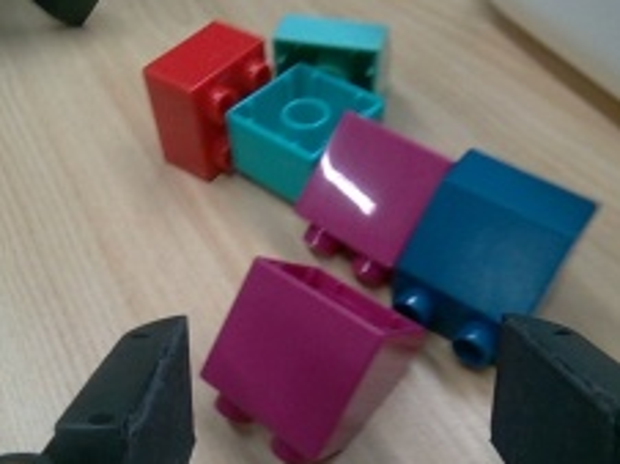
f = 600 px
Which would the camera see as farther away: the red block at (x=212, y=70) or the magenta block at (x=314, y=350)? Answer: The farther one is the red block.
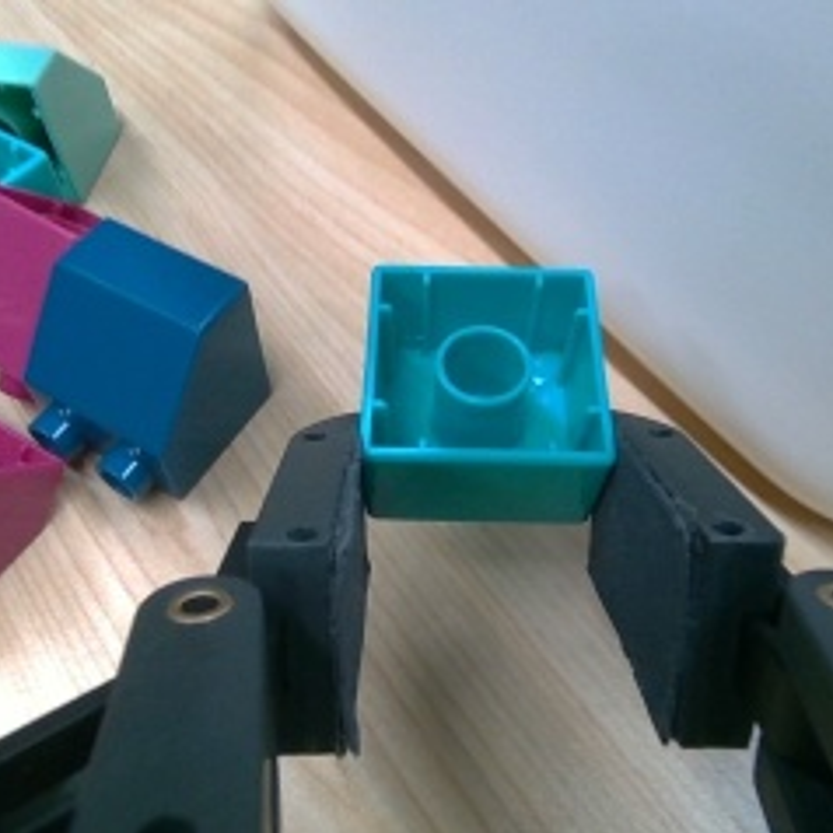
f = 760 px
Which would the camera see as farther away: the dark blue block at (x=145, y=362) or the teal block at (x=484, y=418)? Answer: The farther one is the dark blue block.
